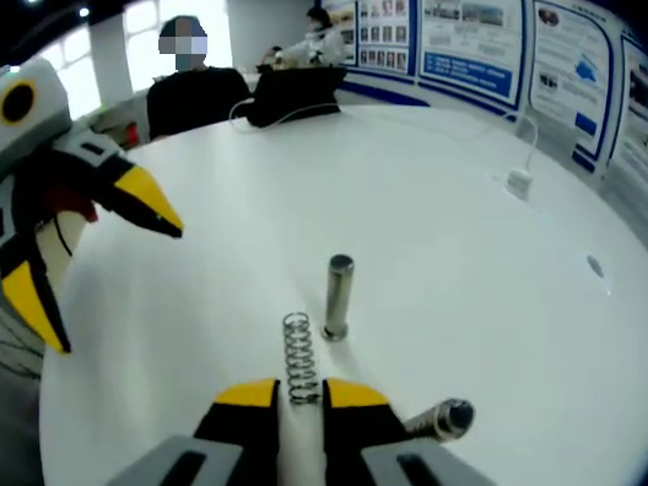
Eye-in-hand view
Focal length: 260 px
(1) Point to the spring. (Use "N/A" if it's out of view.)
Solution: (x=298, y=346)
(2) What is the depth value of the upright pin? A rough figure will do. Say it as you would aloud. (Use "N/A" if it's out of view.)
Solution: One hundred seventeen millimetres.
